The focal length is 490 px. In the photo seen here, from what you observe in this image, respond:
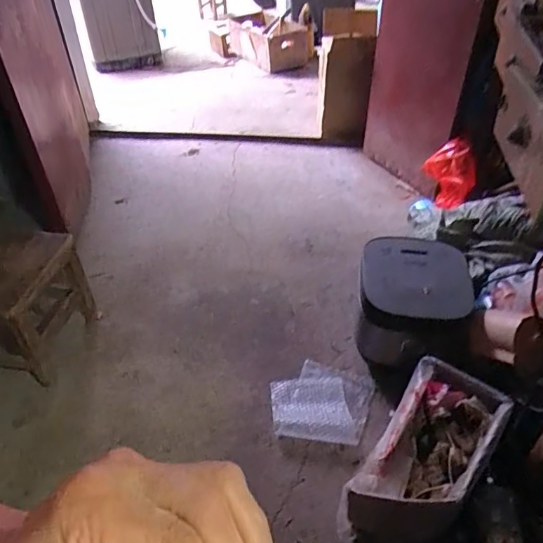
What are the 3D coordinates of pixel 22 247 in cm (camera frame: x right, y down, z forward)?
(-60.8, -5.9, 118.9)

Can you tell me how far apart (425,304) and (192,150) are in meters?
1.416

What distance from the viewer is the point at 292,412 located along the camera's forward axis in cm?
114.8

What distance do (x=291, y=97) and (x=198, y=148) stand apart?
31.11 inches

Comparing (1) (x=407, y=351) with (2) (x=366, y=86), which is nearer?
(1) (x=407, y=351)

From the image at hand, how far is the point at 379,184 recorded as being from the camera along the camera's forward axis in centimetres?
194.9

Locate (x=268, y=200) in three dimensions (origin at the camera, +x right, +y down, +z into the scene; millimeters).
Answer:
(-12, -272, 1865)

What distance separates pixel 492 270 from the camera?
124.6 cm

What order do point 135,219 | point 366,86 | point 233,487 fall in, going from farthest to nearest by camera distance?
point 366,86 → point 135,219 → point 233,487

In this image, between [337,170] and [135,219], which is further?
[337,170]

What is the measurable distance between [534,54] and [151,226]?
1.285 metres

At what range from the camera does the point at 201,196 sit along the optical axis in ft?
6.265

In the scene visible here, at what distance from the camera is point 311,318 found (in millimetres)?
1400

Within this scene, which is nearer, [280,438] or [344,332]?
[280,438]

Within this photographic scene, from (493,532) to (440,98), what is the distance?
1.381 metres

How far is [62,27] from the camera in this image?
6.270ft

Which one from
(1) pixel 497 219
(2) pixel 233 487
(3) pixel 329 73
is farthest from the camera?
(3) pixel 329 73

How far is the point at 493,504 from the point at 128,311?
1.021 meters

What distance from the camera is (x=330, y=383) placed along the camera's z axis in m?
1.220

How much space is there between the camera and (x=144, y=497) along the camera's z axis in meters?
0.197

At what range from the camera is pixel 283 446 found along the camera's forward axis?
1.084 metres

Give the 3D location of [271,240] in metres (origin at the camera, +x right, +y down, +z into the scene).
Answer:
(-0.001, -0.106, 1.694)

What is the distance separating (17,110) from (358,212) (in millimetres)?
1146
